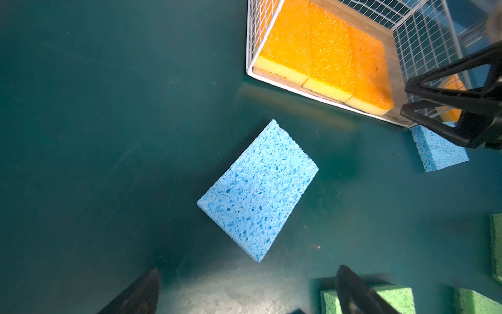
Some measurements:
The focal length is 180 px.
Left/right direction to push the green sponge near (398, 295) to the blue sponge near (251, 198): left.
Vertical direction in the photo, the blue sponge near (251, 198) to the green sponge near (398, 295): down.
